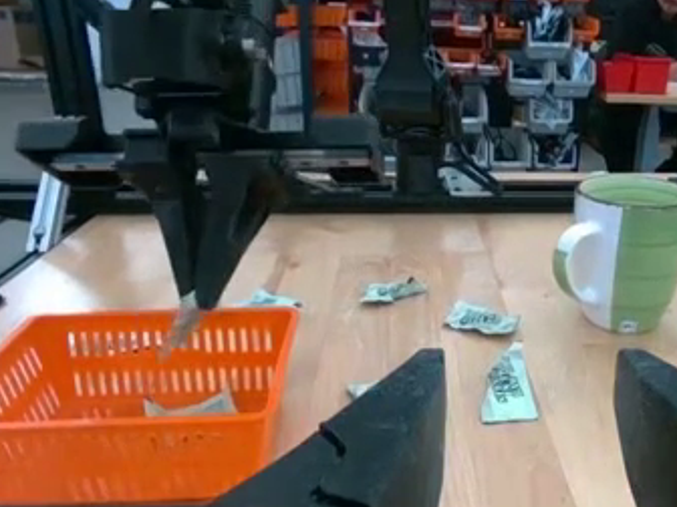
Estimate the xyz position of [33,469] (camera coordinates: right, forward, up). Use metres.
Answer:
(-0.135, 0.321, -0.098)

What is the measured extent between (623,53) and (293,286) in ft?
6.948

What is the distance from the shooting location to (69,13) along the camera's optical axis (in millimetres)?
695

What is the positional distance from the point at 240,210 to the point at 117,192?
0.475m

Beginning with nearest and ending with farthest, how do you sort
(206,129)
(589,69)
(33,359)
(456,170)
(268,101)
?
(206,129) < (268,101) < (33,359) < (456,170) < (589,69)

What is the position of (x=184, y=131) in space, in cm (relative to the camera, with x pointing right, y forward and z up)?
(-7.3, 34.2, 6.0)

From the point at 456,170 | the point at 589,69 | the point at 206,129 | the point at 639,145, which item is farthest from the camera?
the point at 639,145

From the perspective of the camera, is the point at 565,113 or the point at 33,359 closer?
the point at 33,359

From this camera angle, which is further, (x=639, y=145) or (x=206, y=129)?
(x=639, y=145)

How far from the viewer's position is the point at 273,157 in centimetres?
34.8

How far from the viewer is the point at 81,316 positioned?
40.7cm

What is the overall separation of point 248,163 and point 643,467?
279 millimetres

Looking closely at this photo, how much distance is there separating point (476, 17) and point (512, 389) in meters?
2.026

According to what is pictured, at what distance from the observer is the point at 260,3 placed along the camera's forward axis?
0.376m

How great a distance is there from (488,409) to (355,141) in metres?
0.179

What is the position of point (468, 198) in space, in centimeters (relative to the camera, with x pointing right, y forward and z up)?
(15.0, 73.9, 6.4)

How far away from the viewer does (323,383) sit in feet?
1.404

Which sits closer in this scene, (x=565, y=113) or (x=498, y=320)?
(x=498, y=320)

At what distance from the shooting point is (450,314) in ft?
1.649

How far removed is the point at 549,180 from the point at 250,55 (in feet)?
1.799

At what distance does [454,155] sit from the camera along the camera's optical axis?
825mm

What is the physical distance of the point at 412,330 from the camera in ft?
1.598

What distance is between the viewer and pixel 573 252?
42.7 centimetres
